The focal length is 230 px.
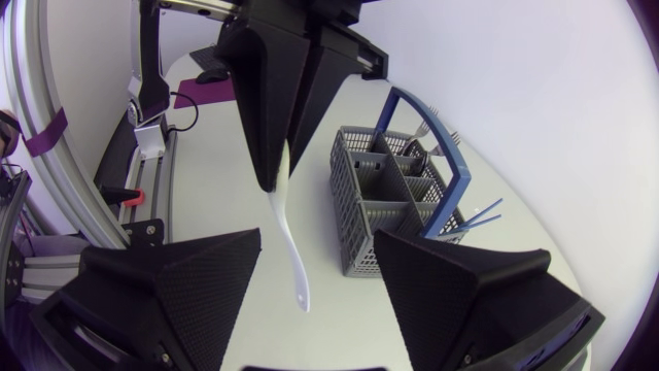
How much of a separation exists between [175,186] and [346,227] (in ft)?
1.046

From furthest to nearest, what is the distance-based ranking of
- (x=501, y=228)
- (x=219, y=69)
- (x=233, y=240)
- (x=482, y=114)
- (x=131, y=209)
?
(x=219, y=69), (x=482, y=114), (x=501, y=228), (x=131, y=209), (x=233, y=240)

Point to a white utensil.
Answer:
[289, 247]

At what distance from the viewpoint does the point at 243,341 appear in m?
0.222

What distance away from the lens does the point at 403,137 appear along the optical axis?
0.408 metres

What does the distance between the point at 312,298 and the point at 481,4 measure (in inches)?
37.49

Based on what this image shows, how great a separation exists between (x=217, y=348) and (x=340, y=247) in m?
0.296

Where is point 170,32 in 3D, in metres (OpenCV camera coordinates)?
(-1.643, -1.551, 1.826)

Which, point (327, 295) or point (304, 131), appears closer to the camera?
point (304, 131)

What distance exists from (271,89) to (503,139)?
796 millimetres

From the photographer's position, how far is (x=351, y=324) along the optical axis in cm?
26.3

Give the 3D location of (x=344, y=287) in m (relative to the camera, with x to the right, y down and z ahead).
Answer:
(0.034, 0.160, 0.304)

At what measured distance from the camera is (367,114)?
28.00 inches

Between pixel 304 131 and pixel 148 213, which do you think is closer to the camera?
pixel 304 131

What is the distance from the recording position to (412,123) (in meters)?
0.731

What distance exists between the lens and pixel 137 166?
345 millimetres

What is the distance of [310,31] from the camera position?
0.351 feet

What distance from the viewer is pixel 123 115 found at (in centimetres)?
168.3
